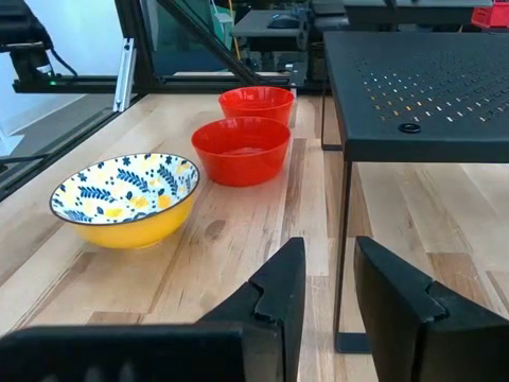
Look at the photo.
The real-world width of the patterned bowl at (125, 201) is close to 114 millimetres.
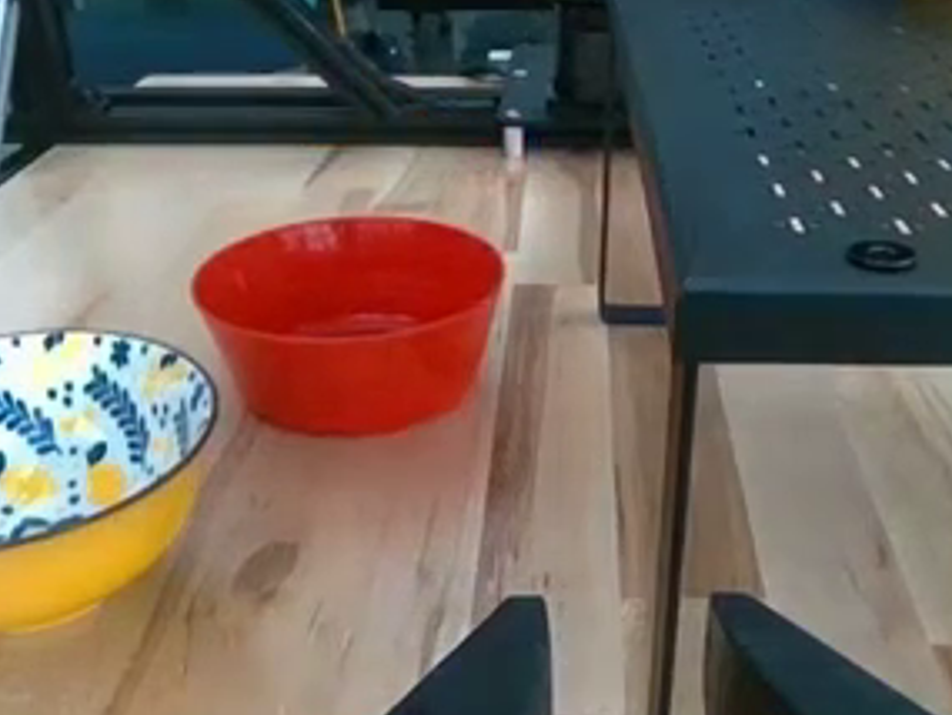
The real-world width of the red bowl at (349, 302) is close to 100 millimetres.
